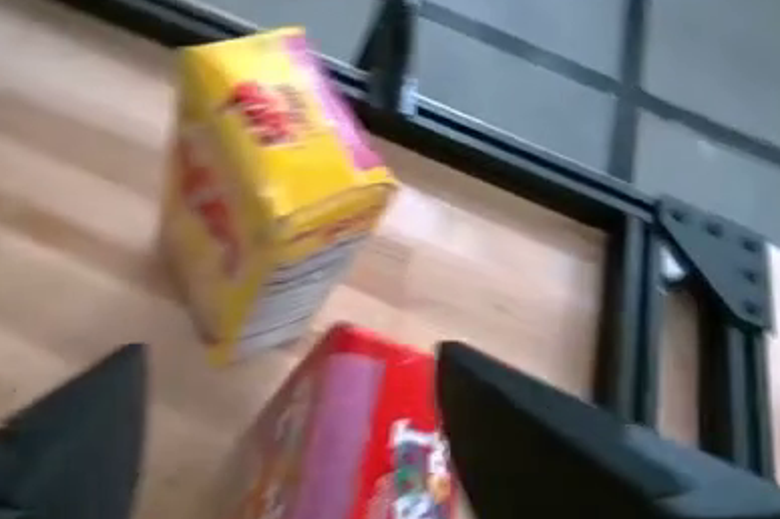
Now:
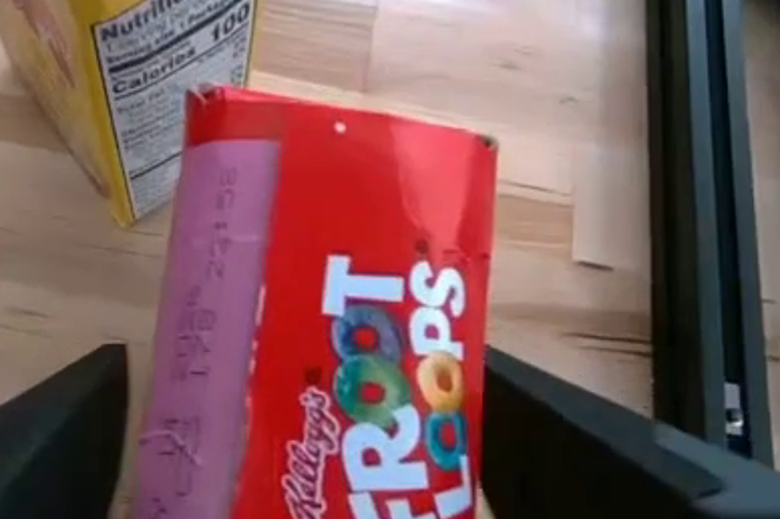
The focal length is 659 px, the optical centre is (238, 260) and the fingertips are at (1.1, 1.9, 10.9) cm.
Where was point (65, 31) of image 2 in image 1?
[251, 259]
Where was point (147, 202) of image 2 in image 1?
[241, 353]
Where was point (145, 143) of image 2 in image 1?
[258, 321]
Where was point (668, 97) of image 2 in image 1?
[607, 350]
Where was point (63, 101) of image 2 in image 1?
[210, 283]
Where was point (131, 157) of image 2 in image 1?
[247, 328]
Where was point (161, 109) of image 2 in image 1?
[281, 305]
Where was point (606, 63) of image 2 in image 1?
[567, 318]
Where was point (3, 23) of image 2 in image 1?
[175, 218]
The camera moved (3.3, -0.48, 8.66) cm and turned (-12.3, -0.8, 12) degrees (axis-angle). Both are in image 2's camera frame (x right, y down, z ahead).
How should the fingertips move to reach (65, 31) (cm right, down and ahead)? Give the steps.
Same point in image 1: (251, 259)
Lens distortion: small
With the camera's turn undone = (251, 259) rotated by (12.3, 0.8, -12) degrees = (245, 113)
Shift in x = 245 − 65 = 180 px
Pixels from centre = 245 − 238 = 7 px
Depth = (focal length × move right − pixels from centre × move ahead) ÷ shift = (659 × 3.3 − 7 × 8.66) ÷ 180 = (2174.7 − 60.62) ÷ 180 = 2114.08 ÷ 180 = 11.7 cm
Right of the camera = (x − centre x) × depth ÷ focal length = (65 − 238) × 11.7 ÷ 659 = -3.1 cm
Down from the camera = (y − centre y) × depth ÷ focal length = (31 − 260) × 11.7 ÷ 659 = -4.1 cm
From the fingertips = (right, down, depth) − fingertips = (-3.1, -4.1, 11.7) − (1.1, 1.9, 10.9) = (-4.2, -6.0, 0.8) cm
Between the fingers? no
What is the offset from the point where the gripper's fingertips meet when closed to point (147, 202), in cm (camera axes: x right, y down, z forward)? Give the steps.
Same point in image 1: (241, 353)
Lens distortion: small
With the camera's turn undone = (241, 353) rotated by (12.3, 0.8, -12) degrees = (255, 208)
Shift in x = 255 − 147 = 108 px
Pixels from centre = 255 − 238 = 17 px
Depth = (focal length × move right − pixels from centre × move ahead) ÷ shift = (659 × 3.3 − 17 × 8.66) ÷ 108 = (2174.7 − 147.22) ÷ 108 = 2027.48 ÷ 108 = 18.8 cm
Right of the camera = (x − centre x) × depth ÷ focal length = (147 − 238) × 18.8 ÷ 659 = -2.6 cm
Down from the camera = (y − centre y) × depth ÷ focal length = (202 − 260) × 18.8 ÷ 659 = -1.7 cm
From the fingertips = (right, down, depth) − fingertips = (-2.6, -1.7, 18.8) − (1.1, 1.9, 10.9) = (-3.7, -3.6, 7.9) cm
Between the fingers? no
